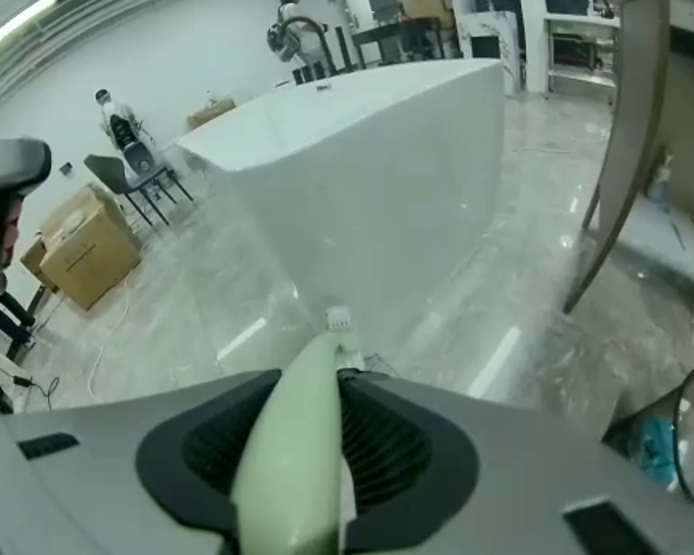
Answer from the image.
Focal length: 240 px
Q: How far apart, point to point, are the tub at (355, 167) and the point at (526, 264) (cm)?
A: roughly 71.8 cm
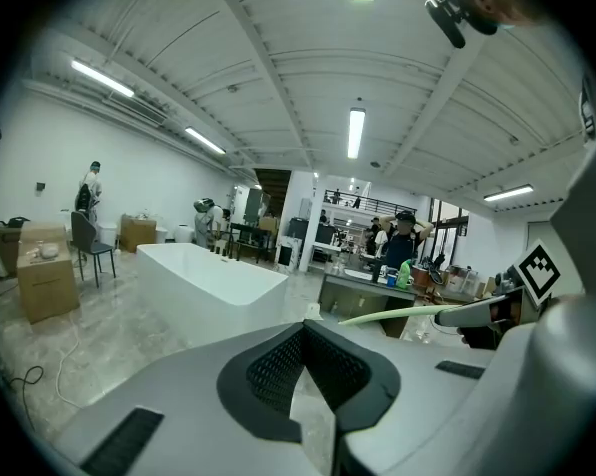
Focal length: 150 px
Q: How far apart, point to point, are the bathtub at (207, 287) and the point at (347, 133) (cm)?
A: roughly 304.4 cm
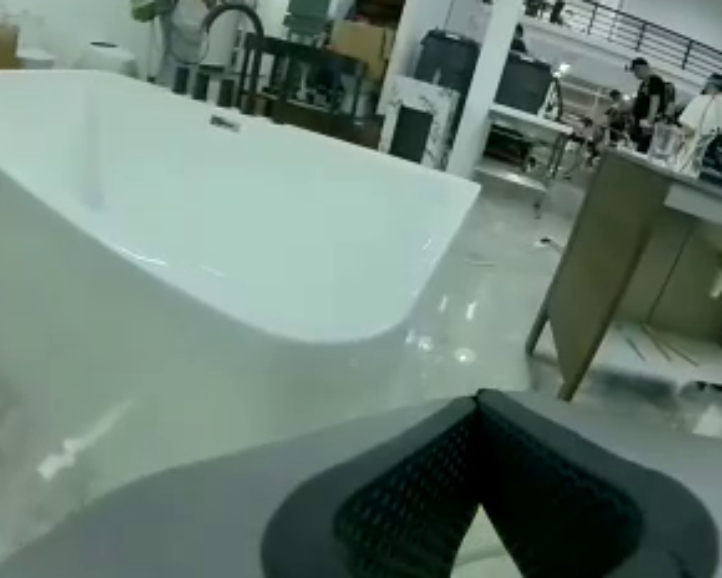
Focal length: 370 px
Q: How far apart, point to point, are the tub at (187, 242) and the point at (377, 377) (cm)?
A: roughly 101.0 cm
